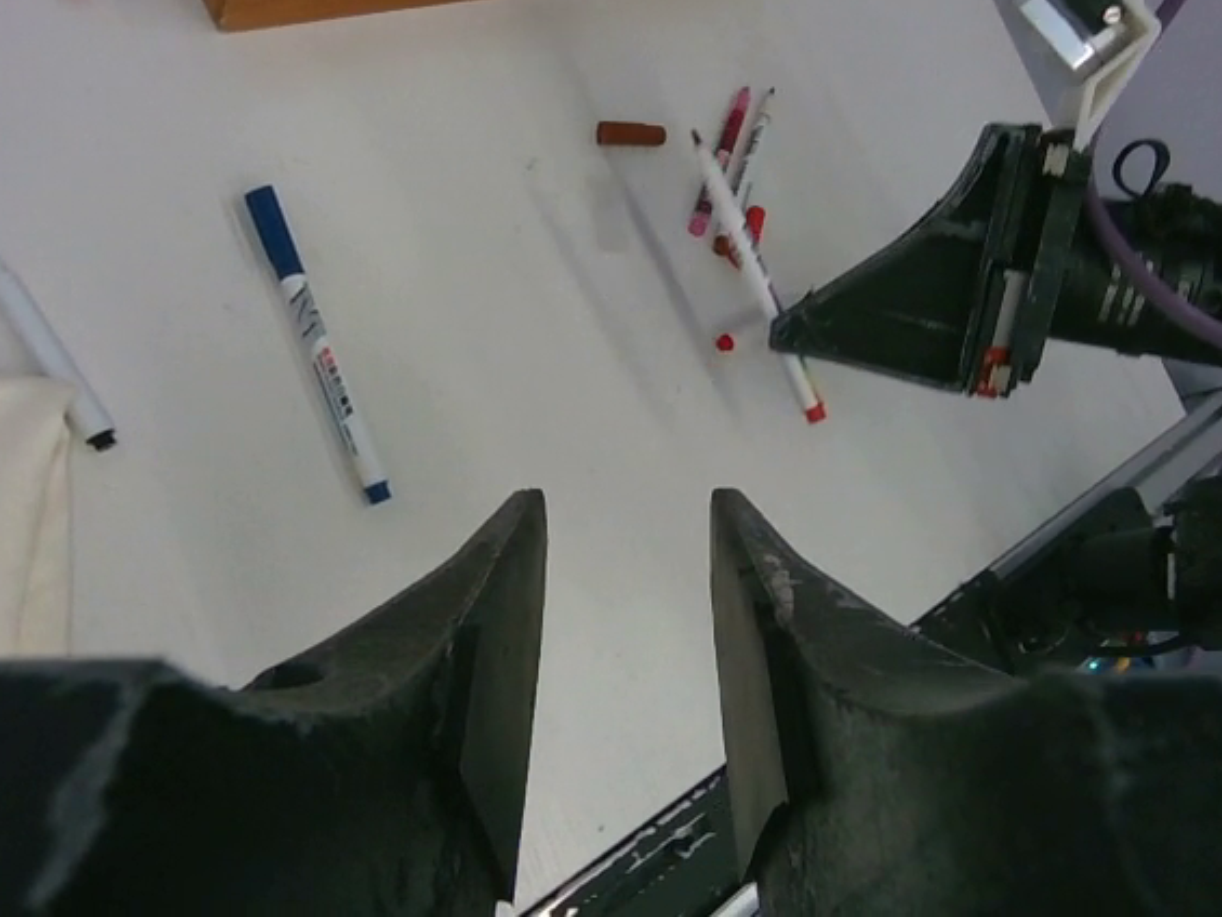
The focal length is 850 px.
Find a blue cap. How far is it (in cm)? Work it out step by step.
Position in the image: (267, 215)
Opposite edges: (257, 191), (290, 276)
Apparent size = sqrt((290 - 257)^2 + (276 - 191)^2) = 91 px
Actual size: about 3.8 cm
Depth = focal length * actual size / apparent size = 850 * 3.8 / 91 = 35.5 cm
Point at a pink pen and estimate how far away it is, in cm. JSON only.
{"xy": [699, 223], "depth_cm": 46.6}
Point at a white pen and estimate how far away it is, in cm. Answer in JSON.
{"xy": [89, 418], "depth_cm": 29.4}
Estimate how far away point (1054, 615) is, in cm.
52.2
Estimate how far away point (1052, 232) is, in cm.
28.9
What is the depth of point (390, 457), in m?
0.352
